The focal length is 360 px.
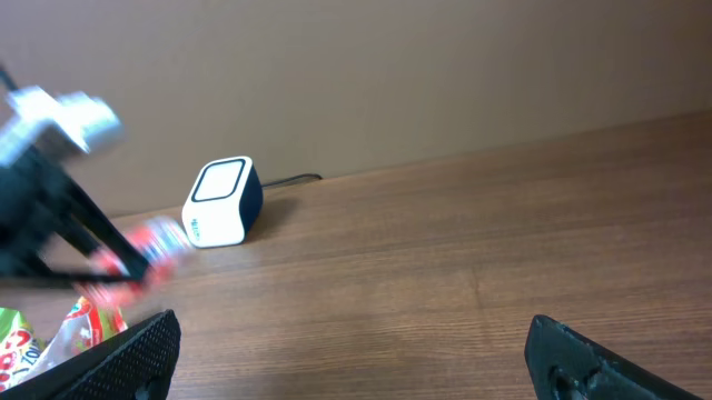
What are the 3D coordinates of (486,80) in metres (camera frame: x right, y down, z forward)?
(0.201, -0.177, 0.540)

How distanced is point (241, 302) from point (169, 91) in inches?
15.05

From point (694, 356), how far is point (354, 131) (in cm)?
47.0

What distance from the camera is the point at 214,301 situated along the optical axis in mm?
402

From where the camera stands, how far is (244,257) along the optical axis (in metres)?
0.471

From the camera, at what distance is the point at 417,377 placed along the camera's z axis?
0.881ft

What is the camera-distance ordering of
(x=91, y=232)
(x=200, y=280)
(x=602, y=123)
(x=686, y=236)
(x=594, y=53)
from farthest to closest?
(x=602, y=123)
(x=594, y=53)
(x=200, y=280)
(x=686, y=236)
(x=91, y=232)

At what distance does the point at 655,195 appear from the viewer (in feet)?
1.288

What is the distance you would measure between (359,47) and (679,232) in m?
0.435

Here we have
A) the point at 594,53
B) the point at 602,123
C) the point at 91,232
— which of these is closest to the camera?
the point at 91,232

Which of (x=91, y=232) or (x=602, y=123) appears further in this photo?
(x=602, y=123)

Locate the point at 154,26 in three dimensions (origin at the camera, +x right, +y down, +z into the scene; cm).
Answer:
(-29.4, -25.6, 52.9)

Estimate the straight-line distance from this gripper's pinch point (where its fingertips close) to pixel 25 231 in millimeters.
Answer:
198

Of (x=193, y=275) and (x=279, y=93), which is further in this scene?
(x=279, y=93)

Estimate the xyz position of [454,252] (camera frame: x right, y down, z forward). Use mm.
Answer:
(109, 58, 386)

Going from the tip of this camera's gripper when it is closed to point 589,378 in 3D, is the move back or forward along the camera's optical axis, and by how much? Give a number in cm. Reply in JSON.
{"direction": "back", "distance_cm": 2.5}

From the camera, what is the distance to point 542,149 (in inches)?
21.62

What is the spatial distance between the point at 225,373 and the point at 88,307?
0.166m

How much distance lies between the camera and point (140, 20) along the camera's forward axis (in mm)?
527

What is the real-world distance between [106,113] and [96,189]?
52.6 cm

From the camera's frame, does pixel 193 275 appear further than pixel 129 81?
No

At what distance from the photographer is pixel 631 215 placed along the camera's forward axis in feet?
1.228

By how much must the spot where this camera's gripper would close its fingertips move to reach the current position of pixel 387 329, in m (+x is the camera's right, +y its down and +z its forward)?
(0.031, 0.079, 0.220)

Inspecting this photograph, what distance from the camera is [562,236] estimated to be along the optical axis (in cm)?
36.9

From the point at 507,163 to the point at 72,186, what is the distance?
1.683ft

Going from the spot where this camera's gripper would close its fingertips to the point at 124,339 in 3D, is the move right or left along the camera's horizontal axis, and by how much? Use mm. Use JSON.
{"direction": "left", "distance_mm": 48}

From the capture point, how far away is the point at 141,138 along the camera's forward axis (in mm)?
619
